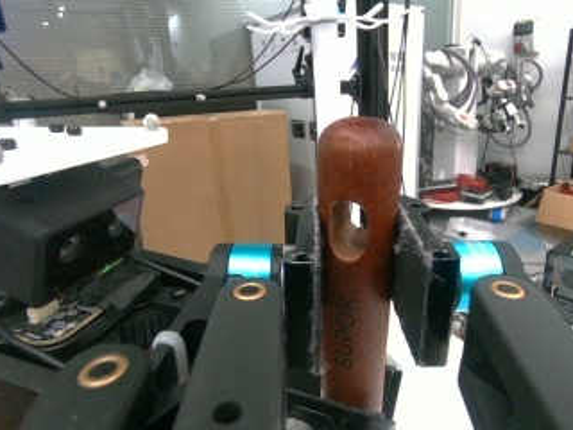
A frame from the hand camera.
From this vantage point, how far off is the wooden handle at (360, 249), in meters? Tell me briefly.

Measured from the camera, the wooden handle at (360, 249) is 0.094 m away.

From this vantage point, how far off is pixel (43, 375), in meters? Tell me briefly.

Measured from the camera, pixel (43, 375) is 0.113 m away.

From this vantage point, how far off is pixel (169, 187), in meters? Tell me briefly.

Measured from the camera, pixel (169, 187) is 1.707 m away.

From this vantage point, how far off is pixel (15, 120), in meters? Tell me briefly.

Measured from the camera, pixel (15, 120) is 0.885 m away.

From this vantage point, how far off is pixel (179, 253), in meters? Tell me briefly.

Measured from the camera, pixel (179, 253) is 1.799 m away.

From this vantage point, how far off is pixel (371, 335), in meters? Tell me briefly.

Measured from the camera, pixel (371, 335) is 0.100 m away.

